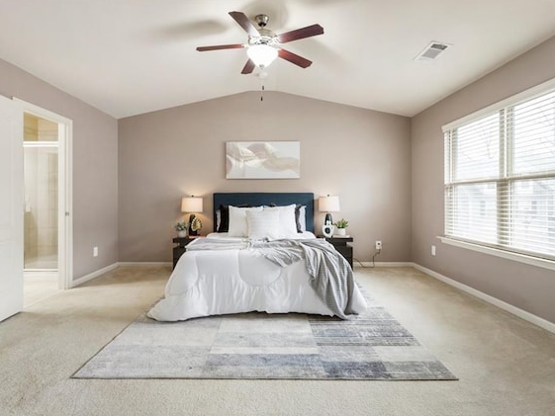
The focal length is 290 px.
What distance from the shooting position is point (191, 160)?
16.0 feet

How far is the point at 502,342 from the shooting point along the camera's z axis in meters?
2.35

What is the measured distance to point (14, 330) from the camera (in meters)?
2.42

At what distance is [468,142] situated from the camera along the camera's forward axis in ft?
12.2

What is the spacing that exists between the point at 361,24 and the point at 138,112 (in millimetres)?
3653

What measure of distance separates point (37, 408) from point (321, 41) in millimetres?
3664

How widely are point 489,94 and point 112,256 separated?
18.3 feet

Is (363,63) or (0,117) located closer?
(0,117)

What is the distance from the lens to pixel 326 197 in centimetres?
480

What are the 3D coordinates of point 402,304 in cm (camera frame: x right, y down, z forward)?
(131, 103, 318)

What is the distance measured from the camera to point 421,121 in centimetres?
471

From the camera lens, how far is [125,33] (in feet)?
8.80

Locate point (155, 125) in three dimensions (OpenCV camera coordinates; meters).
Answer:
(-2.06, -1.38, 4.85)

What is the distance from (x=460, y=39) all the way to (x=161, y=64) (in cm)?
311

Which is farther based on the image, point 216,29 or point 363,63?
point 363,63

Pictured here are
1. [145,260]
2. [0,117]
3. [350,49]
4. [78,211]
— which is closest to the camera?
[0,117]

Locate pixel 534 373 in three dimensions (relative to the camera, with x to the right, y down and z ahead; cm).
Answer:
(162, 104, 194)

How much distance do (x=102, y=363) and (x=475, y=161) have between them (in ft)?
13.9

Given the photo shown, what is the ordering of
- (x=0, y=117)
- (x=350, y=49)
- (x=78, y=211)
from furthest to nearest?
(x=78, y=211) > (x=350, y=49) > (x=0, y=117)

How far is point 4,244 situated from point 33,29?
1.94m

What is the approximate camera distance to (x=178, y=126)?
4873 mm

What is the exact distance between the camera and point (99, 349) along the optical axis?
2.12m

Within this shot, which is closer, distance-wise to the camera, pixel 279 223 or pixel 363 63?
pixel 363 63
